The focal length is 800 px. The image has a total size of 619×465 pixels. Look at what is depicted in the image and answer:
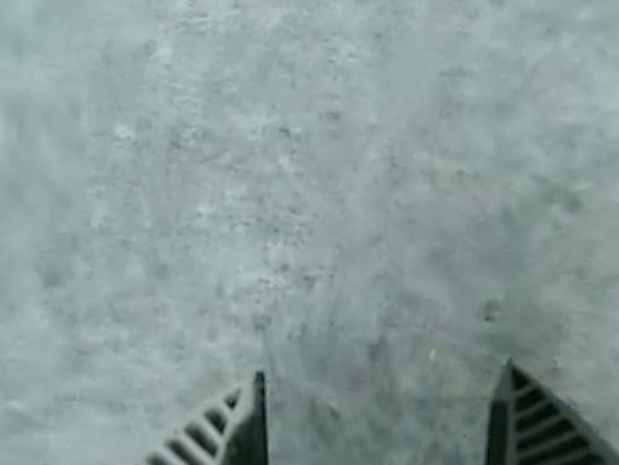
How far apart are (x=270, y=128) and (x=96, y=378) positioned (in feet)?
0.232

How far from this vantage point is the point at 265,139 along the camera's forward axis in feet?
0.637

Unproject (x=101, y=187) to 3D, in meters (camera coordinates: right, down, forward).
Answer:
(-0.048, -0.010, 0.189)

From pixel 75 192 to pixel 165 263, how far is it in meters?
0.027

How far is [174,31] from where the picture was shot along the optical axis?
205 millimetres

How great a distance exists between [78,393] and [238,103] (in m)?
0.077

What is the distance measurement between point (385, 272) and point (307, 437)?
0.137ft

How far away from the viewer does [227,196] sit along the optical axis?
0.190 meters

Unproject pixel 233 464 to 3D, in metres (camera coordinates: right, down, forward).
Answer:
(-0.010, 0.032, 0.109)

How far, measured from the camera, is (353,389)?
17.8 cm

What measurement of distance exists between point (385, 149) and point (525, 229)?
0.128 feet

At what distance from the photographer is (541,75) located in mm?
207

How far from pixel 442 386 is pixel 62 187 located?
0.323 ft

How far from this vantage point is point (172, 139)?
192 millimetres

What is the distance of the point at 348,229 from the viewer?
0.191 m

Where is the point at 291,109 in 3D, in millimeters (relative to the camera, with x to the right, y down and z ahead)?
(-4, -30, 200)

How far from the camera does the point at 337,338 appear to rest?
0.182m

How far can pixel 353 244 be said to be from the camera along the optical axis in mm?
190
